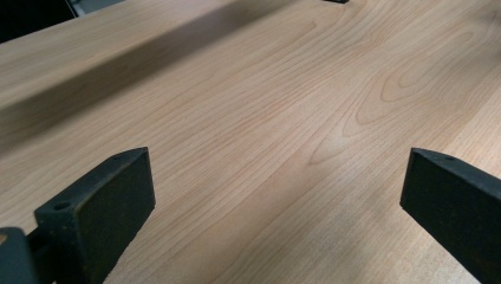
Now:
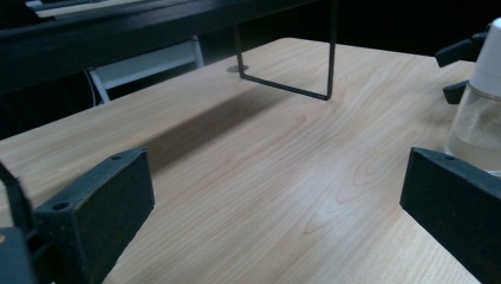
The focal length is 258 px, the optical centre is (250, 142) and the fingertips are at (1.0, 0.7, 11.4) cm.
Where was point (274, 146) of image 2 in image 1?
[272, 57]
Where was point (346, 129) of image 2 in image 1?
[371, 34]
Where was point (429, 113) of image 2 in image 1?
[490, 9]
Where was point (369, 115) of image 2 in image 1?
[402, 16]
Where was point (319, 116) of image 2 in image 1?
[334, 21]
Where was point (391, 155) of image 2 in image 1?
[436, 62]
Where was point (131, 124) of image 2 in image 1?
[94, 44]
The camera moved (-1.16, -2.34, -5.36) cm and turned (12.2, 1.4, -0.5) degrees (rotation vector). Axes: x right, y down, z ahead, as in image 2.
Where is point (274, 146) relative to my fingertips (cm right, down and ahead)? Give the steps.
In image 1: (272, 57)
Lens distortion: small
With the camera's turn undone = (272, 57) rotated by (-12.2, -1.4, 0.5) degrees = (265, 115)
Shift in y = 115 - 146 = -31 px
Pixels from centre = 115 - 142 = -27 px
Depth = (focal length × move down - pixels from centre × move ahead) / shift = (258 × (-2.34) - (-27) × (-5.36)) / (-31) = (-603.72 - 144.72) / (-31) = -748.44 / (-31) = 24.1 cm
Right of the camera = (x - centre x) × depth / focal length = (274 - 250) × 24.1 / 258 = 2.2 cm
Down from the camera = (y - centre y) × depth / focal length = (146 - 142) × 24.1 / 258 = 0.4 cm
Offset = (right, down, depth) - fingertips = (2.2, 0.4, 24.1) - (1.0, 0.7, 11.4) = (1.2, -0.3, 12.7) cm
Between the fingers? no
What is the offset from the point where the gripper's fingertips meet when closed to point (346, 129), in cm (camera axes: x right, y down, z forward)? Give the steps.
In image 1: (371, 34)
Lens distortion: small
With the camera's turn undone = (371, 34) rotated by (-12.2, -1.4, 0.5) degrees = (357, 96)
Shift in y = 96 - 129 = -33 px
Pixels from centre = 96 - 142 = -46 px
Depth = (focal length × move down - pixels from centre × move ahead) / shift = (258 × (-2.34) - (-46) × (-5.36)) / (-33) = (-603.72 - 246.56) / (-33) = -850.28 / (-33) = 25.8 cm
Right of the camera = (x - centre x) × depth / focal length = (346 - 250) × 25.8 / 258 = 9.6 cm
Down from the camera = (y - centre y) × depth / focal length = (129 - 142) × 25.8 / 258 = -1.3 cm
Offset = (right, down, depth) - fingertips = (9.6, -1.3, 25.8) - (1.0, 0.7, 11.4) = (8.6, -2.0, 14.4) cm
Between the fingers? no
